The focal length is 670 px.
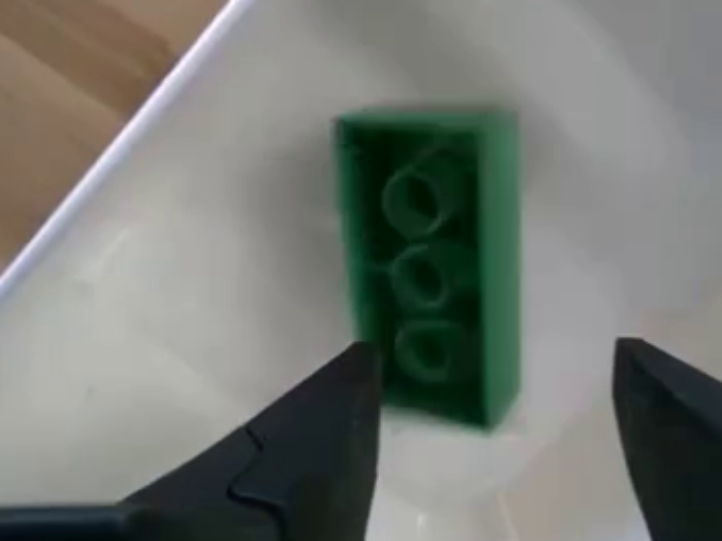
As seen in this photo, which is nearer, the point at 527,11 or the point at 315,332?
the point at 527,11

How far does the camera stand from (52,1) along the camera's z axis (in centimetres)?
14.0

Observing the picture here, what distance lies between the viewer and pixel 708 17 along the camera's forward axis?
143 millimetres

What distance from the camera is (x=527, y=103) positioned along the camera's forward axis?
0.491ft

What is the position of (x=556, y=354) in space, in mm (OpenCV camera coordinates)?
(54, 23, 181)

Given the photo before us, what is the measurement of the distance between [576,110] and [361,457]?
0.101 meters

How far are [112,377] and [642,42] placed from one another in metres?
0.151

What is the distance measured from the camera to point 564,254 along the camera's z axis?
16.6cm

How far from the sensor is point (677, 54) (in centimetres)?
14.6

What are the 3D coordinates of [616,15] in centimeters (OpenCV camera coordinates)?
(5.7, -5.7, 14.2)

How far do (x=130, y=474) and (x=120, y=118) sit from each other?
3.73 inches

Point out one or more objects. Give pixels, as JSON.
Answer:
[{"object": "green block", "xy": [428, 262]}]

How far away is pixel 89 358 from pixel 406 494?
0.308 ft

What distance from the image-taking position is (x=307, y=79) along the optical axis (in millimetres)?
147

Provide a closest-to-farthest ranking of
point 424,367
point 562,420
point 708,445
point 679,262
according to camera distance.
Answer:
point 708,445 → point 424,367 → point 679,262 → point 562,420

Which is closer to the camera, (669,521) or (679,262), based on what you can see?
(669,521)

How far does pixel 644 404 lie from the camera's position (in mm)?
87

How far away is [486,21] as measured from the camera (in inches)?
5.59
